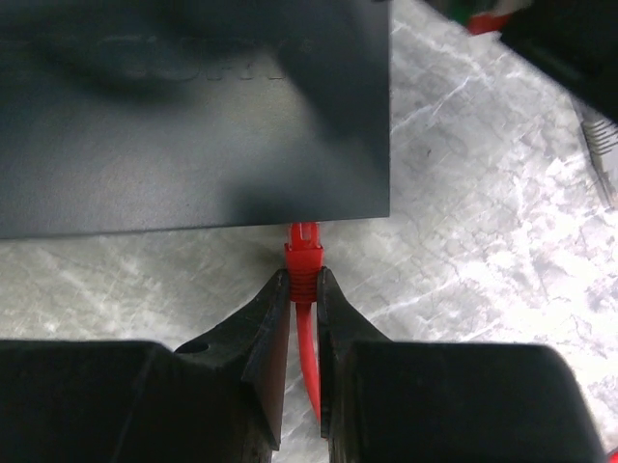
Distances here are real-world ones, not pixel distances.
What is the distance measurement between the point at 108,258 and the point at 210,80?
0.076 meters

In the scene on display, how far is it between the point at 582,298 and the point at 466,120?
105mm

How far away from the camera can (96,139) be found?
0.119 m

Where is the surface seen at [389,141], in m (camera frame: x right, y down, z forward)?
(0.028, -0.033, 0.142)

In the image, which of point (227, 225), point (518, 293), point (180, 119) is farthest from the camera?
point (518, 293)

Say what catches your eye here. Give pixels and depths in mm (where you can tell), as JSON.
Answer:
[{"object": "red moulded plug", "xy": [303, 247], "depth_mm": 142}, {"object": "flat black rectangular box", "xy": [193, 116], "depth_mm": 116}, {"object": "thin red patch cable", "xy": [309, 357]}]

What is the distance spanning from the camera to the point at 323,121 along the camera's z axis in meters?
0.124

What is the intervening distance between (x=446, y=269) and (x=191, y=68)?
125 mm

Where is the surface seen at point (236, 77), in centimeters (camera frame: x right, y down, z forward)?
(-2.4, -4.6, 11.3)

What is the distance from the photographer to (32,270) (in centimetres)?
13.6

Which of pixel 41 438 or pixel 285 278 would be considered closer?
pixel 41 438

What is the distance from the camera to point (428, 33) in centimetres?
14.3

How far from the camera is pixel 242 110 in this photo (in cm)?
11.6

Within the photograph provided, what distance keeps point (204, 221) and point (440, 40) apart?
11.2cm

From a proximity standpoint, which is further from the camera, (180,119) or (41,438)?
(180,119)

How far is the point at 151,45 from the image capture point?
0.365 feet

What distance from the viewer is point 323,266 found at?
0.149 m

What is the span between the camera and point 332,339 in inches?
3.13
